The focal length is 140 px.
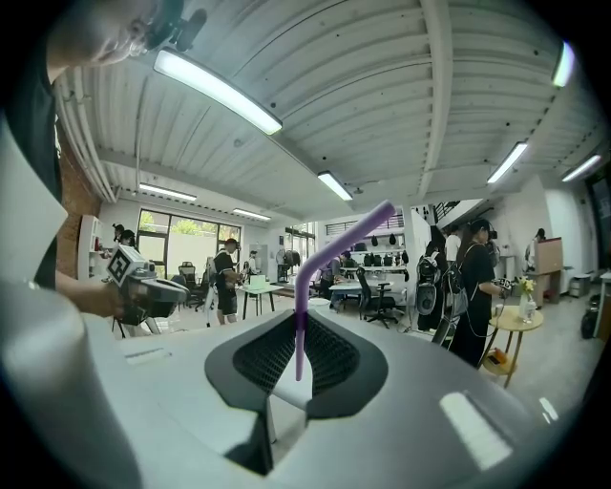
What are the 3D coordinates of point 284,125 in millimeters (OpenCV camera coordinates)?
(-232, -1403, 1474)

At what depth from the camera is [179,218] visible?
3.819 metres

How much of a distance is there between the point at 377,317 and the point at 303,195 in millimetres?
3178

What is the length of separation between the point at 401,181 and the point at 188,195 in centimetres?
458.4

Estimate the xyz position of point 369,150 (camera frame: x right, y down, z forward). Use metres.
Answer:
(1.015, -1.378, 1.872)

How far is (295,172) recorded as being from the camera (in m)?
2.532

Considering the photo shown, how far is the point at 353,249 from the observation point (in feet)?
12.253

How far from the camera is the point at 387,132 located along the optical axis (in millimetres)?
1473

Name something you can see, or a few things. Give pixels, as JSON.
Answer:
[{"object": "bent straw", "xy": [298, 321]}]

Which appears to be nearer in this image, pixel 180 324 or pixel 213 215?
pixel 180 324

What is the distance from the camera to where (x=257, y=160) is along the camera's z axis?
214.2 centimetres

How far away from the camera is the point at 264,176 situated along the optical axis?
103.75 inches

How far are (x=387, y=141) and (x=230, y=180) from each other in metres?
2.876

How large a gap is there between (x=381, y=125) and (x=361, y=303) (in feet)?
9.549

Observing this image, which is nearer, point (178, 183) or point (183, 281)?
point (178, 183)

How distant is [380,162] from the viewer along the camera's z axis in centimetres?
213.2

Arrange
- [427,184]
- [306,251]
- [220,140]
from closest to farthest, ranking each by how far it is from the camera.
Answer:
[220,140], [427,184], [306,251]

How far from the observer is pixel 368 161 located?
2.151 metres
